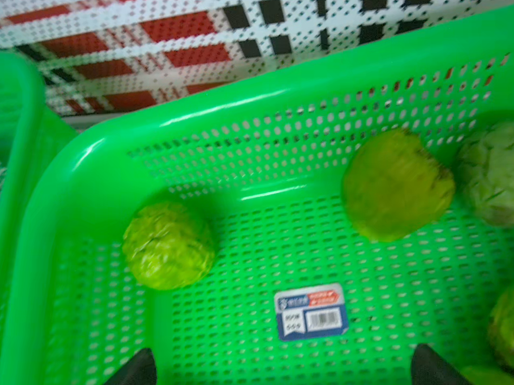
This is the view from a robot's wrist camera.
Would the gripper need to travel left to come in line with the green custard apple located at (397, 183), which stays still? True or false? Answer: false
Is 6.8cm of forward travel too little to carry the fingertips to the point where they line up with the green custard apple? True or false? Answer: true
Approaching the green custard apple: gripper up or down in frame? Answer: up
